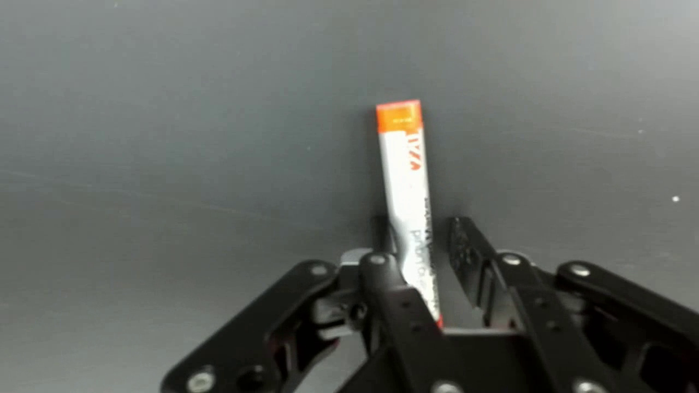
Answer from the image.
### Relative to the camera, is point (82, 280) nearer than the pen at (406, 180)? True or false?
False.

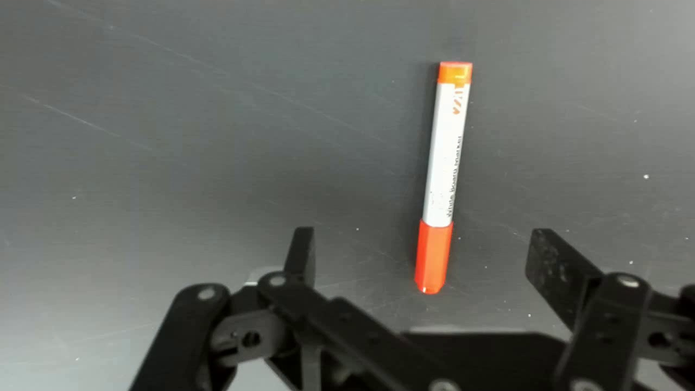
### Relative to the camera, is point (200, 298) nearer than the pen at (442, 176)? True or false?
True.

